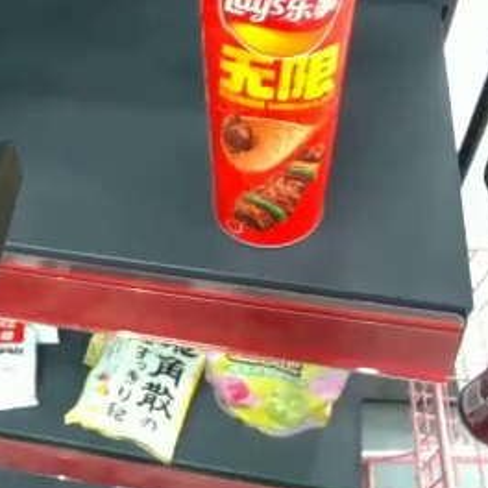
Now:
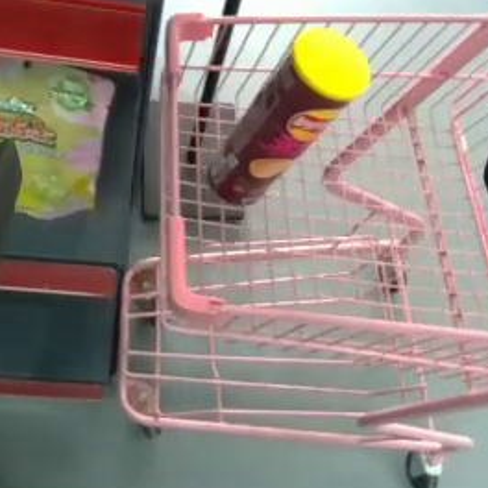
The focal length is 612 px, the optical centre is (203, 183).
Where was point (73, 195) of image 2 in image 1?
[309, 417]
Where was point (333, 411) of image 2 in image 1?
out of view
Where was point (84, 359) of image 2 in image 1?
out of view
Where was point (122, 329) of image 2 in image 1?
out of view
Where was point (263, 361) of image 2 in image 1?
out of view
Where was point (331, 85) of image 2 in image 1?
out of view
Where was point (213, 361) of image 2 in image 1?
out of view
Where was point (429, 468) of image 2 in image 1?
out of view
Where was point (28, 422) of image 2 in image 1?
out of view
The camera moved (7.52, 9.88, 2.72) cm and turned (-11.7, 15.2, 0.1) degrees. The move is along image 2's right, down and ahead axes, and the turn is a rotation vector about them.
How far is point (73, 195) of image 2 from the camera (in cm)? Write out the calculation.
In image 1: (309, 417)
Lens distortion: small
Without the rotation = (309, 417) rotated by (11.7, -15.2, -0.1) degrees = (144, 280)
Shift in y = 280 - 195 = 85 px
Pixels from centre = 280 - 183 = 97 px
Depth = (focal length * move down - pixels from centre * move ahead) / shift = (612 * 9.88 - 97 * 2.72) / 85 = (6046.56 - 263.84) / 85 = 5782.72 / 85 = 68.0 cm
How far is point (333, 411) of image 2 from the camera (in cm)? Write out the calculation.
In image 1: out of view, so can't triangulate
Depth by eye: about 115.1 cm
